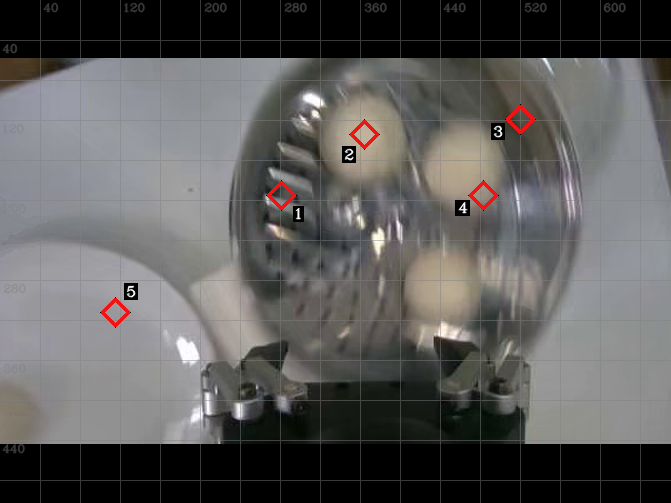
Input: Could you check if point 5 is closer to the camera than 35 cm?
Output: No.
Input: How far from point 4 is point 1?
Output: 18.6 cm.
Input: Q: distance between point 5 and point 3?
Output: 46.0 cm.
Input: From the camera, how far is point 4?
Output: 35.7 cm.
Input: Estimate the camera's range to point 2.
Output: 31.8 cm.
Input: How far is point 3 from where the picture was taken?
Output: 33.8 cm.
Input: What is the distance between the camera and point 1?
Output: 33.7 cm.
